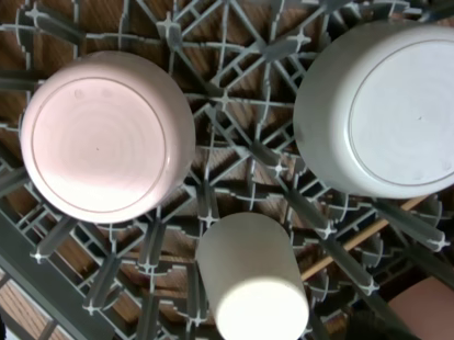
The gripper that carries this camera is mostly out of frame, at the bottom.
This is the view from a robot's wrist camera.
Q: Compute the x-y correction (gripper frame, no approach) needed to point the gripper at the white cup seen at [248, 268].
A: 0.045 meters to the right and 0.061 meters down
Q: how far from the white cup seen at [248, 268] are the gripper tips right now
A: 0.129 meters
